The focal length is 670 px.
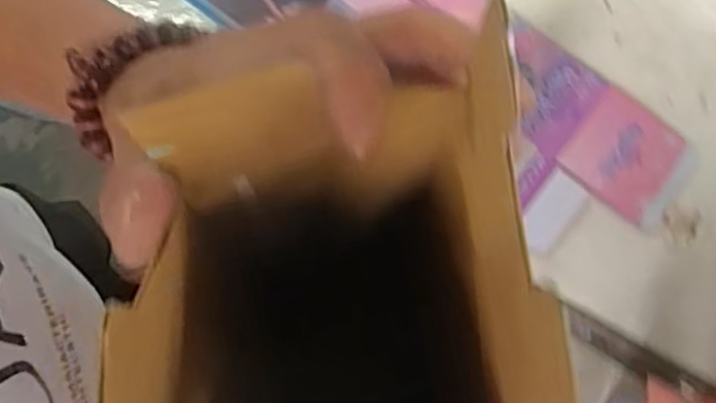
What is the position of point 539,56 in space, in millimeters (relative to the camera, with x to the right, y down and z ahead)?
(184, -146, 657)

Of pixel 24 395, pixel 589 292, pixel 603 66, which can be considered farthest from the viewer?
pixel 603 66

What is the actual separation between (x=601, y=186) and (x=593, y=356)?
0.532 feet

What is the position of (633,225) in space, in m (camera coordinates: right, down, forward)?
(0.267, 0.023, 0.625)

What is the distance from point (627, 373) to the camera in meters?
0.592

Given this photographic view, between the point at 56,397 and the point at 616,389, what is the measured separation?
45.7 cm

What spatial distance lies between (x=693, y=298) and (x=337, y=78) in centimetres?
54.9

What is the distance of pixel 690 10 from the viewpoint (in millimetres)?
707

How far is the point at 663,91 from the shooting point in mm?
668

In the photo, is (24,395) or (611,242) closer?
(24,395)

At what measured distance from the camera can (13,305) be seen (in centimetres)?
33.3

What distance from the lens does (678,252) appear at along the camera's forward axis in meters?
0.619

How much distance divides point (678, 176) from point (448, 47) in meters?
0.533

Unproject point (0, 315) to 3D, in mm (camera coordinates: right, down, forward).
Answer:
(-157, 51, 320)

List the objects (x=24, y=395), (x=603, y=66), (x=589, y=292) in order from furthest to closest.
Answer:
(x=603, y=66) > (x=589, y=292) > (x=24, y=395)

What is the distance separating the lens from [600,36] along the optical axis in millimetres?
692

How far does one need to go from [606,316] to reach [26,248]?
1.523 feet

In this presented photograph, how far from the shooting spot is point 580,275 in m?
0.607

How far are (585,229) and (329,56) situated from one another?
508 millimetres

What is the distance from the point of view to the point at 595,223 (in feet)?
2.046

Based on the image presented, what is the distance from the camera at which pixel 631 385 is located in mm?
588
